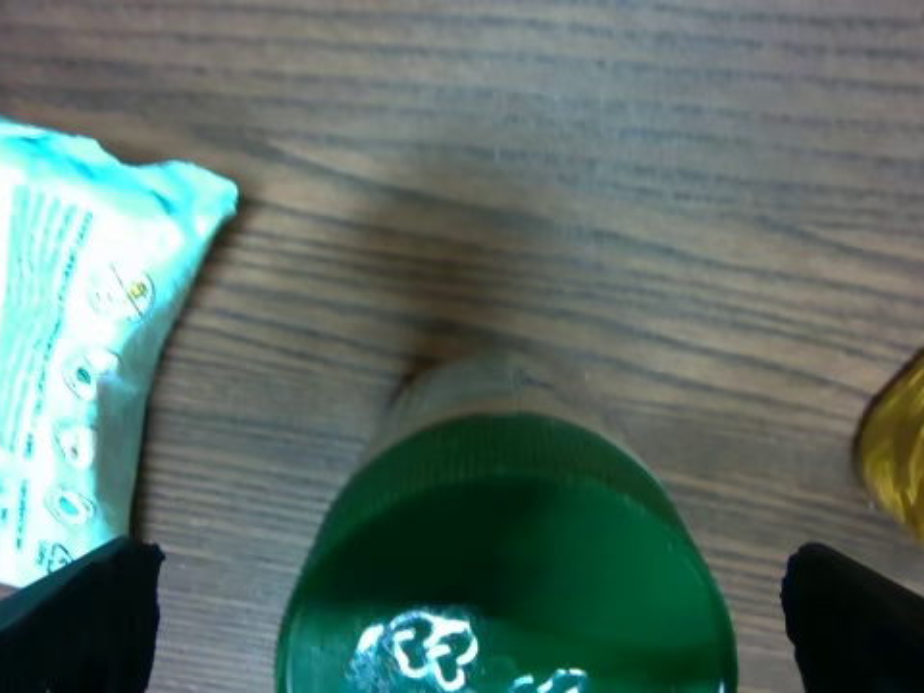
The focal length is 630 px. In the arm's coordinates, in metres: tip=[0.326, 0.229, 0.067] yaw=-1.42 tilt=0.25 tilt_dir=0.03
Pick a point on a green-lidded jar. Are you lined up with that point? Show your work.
Green-lidded jar: pixel (507, 576)
Where the gripper would land: (485, 572)
Gap right in the picture: about 0.002 m
Gap up in the picture: about 0.014 m
Picture right, in the arm's axes = (cos(yaw), sin(yaw)) = (cos(-1.42), sin(-1.42)) = (0.150, -0.989)
Picture up, in the arm's axes = (-sin(yaw), cos(yaw)) = (0.989, 0.150)
Move = gap right * picture right + gap up * picture up = 0.002 * (0.150, -0.989) + 0.014 * (0.989, 0.150) = (0.014, 0.000) m
Goal = tip + move = (0.326, 0.229) + (0.014, 0.000) = (0.340, 0.229) m
Length of the move = sqrt(0.014^2 + 0.000^2) = 0.014 m
Lined up (within 0.02 m)? 0.014 < 0.02, so yes
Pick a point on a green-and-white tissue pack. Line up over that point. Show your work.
Green-and-white tissue pack: pixel (45, 239)
Where the gripper would land: (485, 572)
Gap right in the picture: about -0.092 m
Gap up in the picture: about 0.049 m
Picture right, in the arm's axes = (cos(yaw), sin(yaw)) = (cos(-1.42), sin(-1.42)) = (0.150, -0.989)
Picture up, in the arm's axes = (-sin(yaw), cos(yaw)) = (0.989, 0.150)
Move = gap right * picture right + gap up * picture up = -0.092 * (0.150, -0.989) + 0.049 * (0.989, 0.150) = (0.035, 0.098) m
Goal = tip + move = (0.326, 0.229) + (0.035, 0.098) = (0.361, 0.327) m
Length of the move = sqrt(0.035^2 + 0.098^2) = 0.104 m
Lined up already (within 0.02 m)? 0.104 >= 0.02, so no
